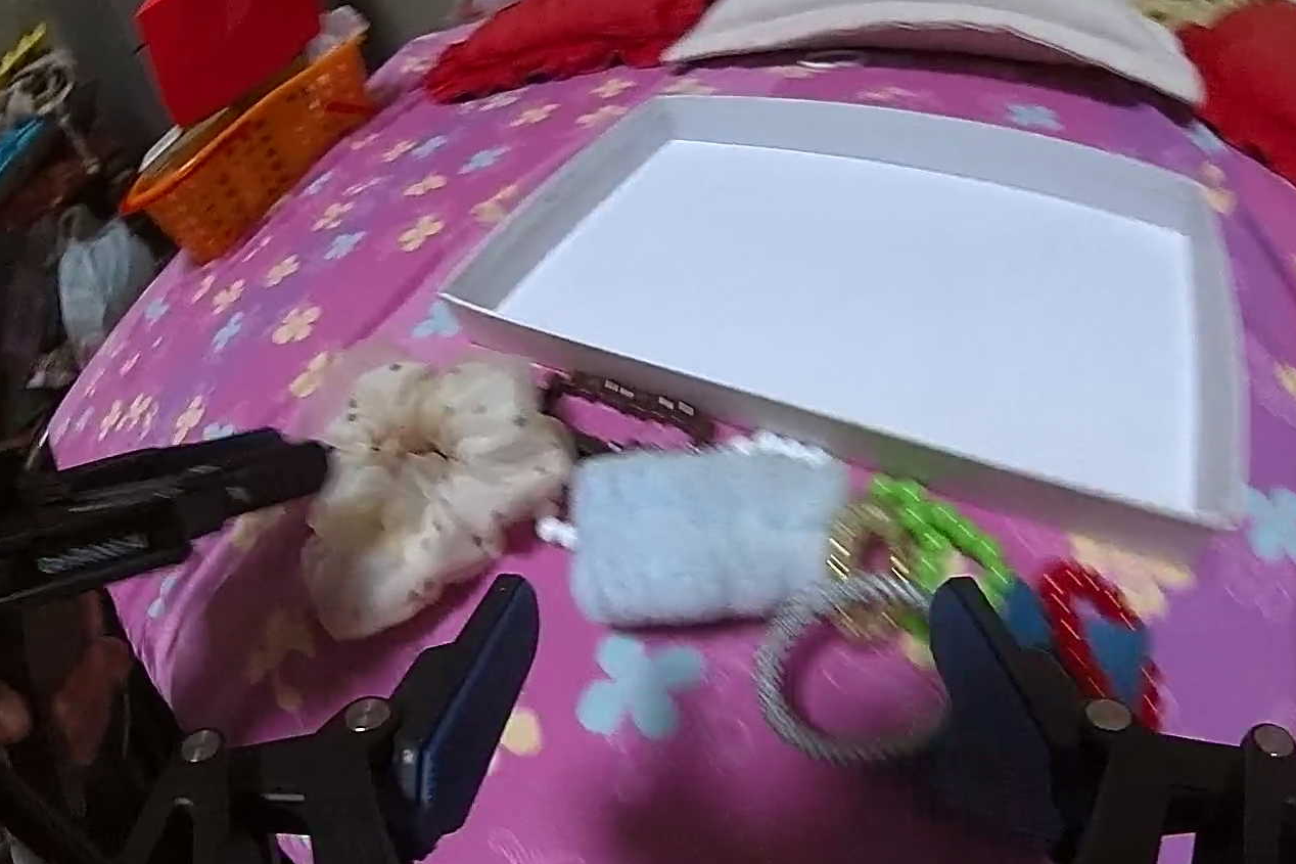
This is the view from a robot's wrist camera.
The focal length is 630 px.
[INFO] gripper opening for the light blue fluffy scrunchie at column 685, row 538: 47 mm
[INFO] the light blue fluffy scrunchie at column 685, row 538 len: 71 mm
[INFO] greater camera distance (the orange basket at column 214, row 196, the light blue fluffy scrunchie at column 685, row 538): the orange basket
